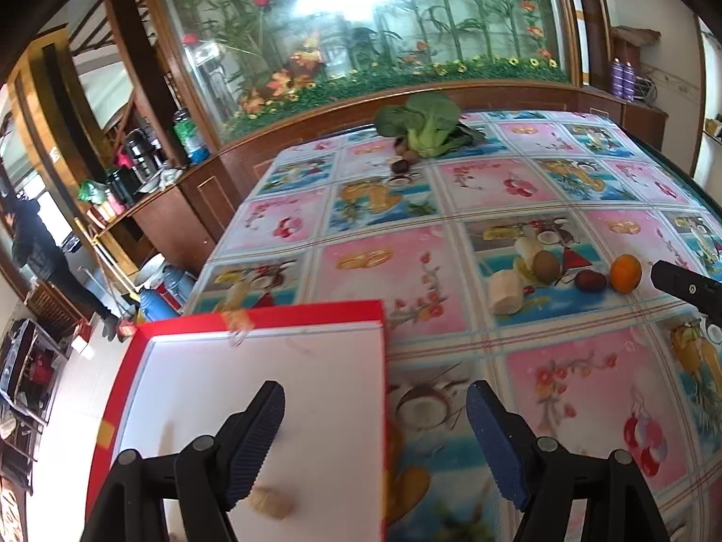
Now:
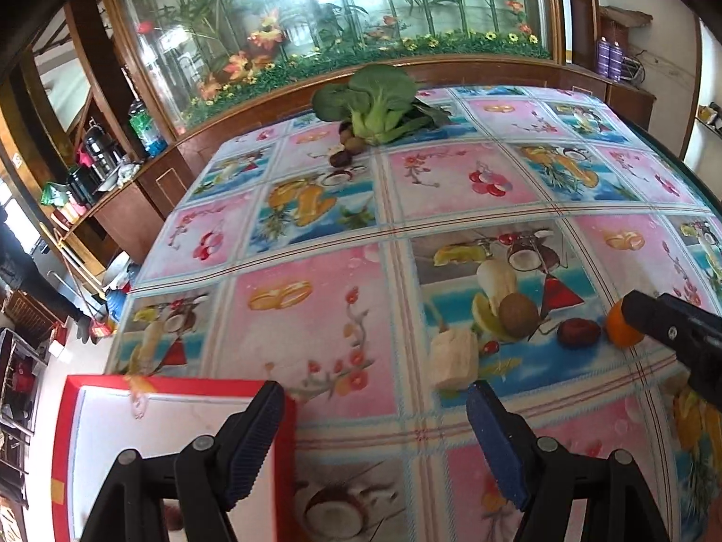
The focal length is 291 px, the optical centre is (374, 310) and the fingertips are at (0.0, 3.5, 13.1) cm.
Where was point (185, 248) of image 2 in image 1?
[263, 229]
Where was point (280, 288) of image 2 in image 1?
[365, 254]
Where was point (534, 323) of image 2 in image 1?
[558, 276]
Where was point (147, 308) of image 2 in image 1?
[229, 273]
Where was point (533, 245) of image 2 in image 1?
[554, 228]
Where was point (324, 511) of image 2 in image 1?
[414, 406]
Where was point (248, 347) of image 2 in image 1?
[340, 294]
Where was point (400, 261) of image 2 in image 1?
[459, 236]
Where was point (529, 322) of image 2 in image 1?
[554, 270]
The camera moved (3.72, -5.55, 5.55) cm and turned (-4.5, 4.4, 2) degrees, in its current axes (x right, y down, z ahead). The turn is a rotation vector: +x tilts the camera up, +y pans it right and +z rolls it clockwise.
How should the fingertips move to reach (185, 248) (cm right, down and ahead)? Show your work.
In image 1: (263, 229)
Lens distortion: too large to triangulate
Depth ≈ 26.3 cm
Right of the camera ≈ -20.5 cm
Down from the camera ≈ -6.7 cm
Offset = (right, down, depth) - fingertips = (-20.5, -6.7, 26.3) - (0.0, 3.5, 13.1) = (-20.5, -10.2, 13.2) cm
If I closed now, would that point be between the fingertips? no
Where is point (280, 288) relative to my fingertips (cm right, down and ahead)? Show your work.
In image 1: (365, 254)
Lens distortion: small
With the camera's turn undone = (365, 254) rotated by (4.5, -4.4, -2) degrees = (340, 230)
Shift in x = 340 - 280 = 60 px
Pixels from centre = 340 - 374 = -34 px
Depth = (focal length · move right - pixels from centre · move ahead) / shift = (291 · 3.72 - (-34) · 5.55) / 60 = (1082.52 - (-188.7)) / 60 = 1271.22 / 60 = 21.2 cm
Right of the camera ≈ -7.1 cm
Down from the camera ≈ -1.7 cm
Offset = (right, down, depth) - fingertips = (-7.1, -1.7, 21.2) - (0.0, 3.5, 13.1) = (-7.1, -5.2, 8.1) cm
If I closed now, would that point be between the fingertips? no
